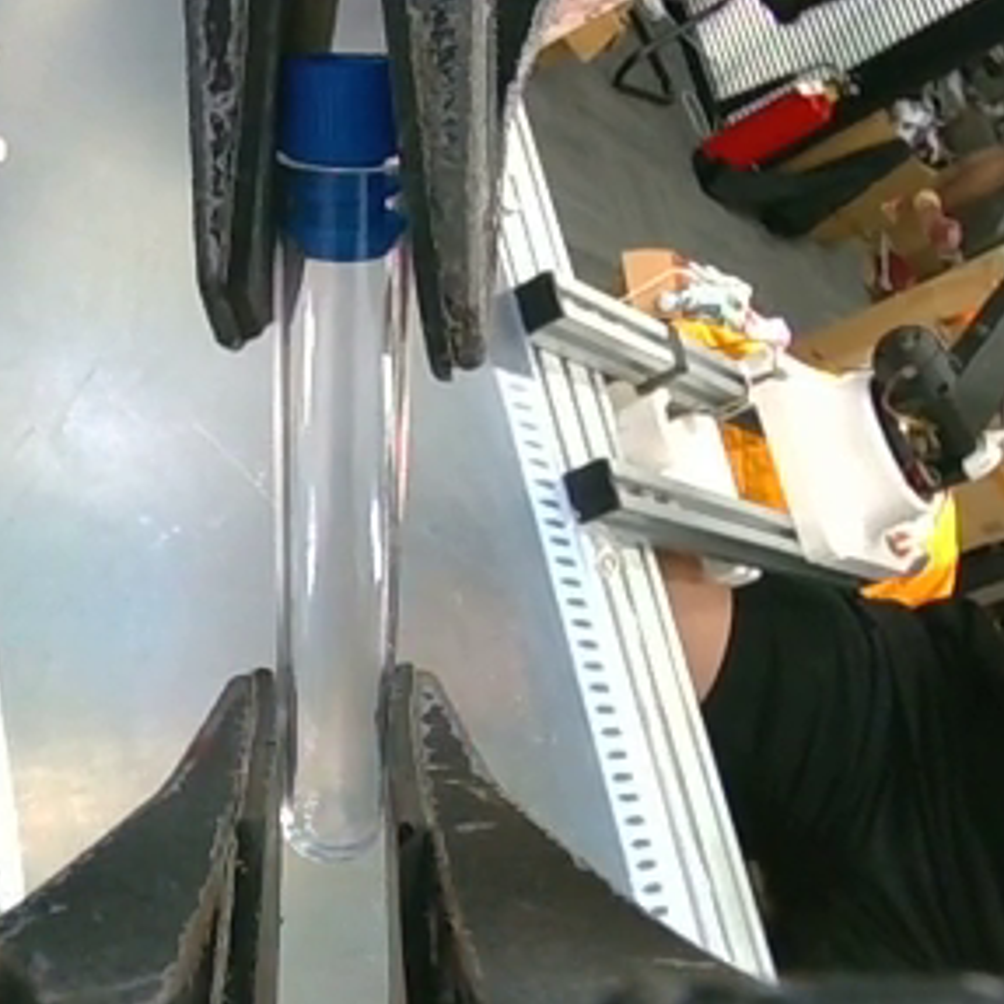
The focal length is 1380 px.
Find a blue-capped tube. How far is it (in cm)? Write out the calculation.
Position in the image: (344, 267)
Endpoints: (281, 458), (404, 458)
Apparent size = 404 - 281 = 123 px
Actual size ≈ 1.1 cm
Depth = focal length × actual size / apparent size = 1380 × 1.1 / 123 = 12.3 cm
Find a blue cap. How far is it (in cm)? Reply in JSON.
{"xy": [337, 103], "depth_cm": 11.3}
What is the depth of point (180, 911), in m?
0.082
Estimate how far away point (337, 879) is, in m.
0.479
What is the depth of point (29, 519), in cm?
43.2
